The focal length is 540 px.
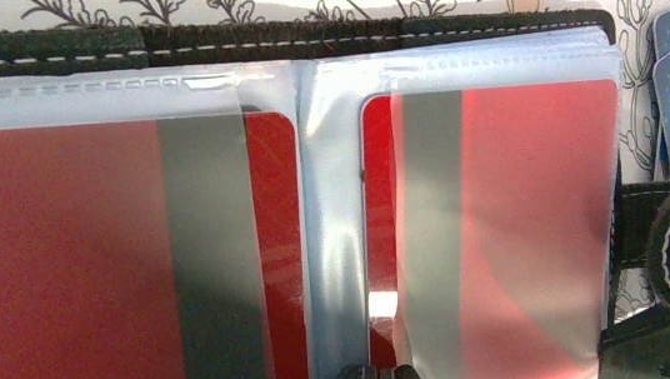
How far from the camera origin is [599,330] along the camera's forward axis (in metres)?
0.11

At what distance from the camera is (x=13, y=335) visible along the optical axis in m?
0.06

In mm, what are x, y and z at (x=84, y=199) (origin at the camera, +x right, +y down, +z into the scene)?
(-29, 1, 64)

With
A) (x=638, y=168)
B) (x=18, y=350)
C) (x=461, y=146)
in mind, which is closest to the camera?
(x=18, y=350)

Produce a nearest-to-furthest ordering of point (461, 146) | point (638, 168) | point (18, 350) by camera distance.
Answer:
1. point (18, 350)
2. point (461, 146)
3. point (638, 168)

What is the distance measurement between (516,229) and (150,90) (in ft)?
0.22

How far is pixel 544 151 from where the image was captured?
3.80 inches

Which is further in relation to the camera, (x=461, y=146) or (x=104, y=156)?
(x=461, y=146)

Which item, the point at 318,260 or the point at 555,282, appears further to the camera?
the point at 555,282

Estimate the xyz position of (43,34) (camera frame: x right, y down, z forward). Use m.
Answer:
(-0.035, -0.019, 0.068)

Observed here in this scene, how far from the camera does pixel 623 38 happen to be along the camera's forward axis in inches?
4.85

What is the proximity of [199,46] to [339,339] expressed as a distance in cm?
4.9

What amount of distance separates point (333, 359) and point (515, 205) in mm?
42

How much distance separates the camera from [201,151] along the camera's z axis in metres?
0.07

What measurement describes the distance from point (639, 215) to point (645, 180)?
0.98 inches

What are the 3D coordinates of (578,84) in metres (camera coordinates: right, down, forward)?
(0.045, -0.019, 0.096)

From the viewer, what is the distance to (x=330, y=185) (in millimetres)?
81

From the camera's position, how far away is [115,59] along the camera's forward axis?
0.07 m

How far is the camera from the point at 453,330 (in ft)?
0.32

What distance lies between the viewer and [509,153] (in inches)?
3.67

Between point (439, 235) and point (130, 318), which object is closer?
point (130, 318)
